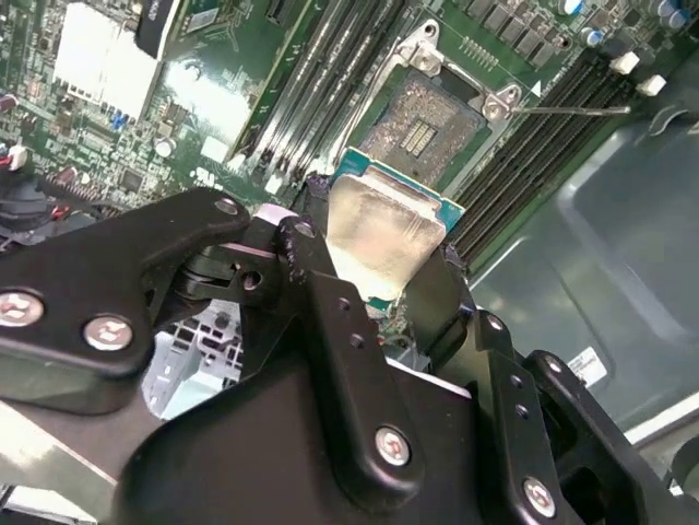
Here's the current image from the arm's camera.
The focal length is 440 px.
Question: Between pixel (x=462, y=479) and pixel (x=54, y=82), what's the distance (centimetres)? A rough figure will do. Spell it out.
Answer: twenty-seven centimetres

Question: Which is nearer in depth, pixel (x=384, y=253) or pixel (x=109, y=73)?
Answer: pixel (x=384, y=253)

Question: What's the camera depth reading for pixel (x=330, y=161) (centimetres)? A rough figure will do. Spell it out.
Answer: twenty-five centimetres

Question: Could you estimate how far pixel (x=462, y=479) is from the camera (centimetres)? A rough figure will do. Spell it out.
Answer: seven centimetres

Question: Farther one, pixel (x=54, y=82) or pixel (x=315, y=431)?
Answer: pixel (x=54, y=82)

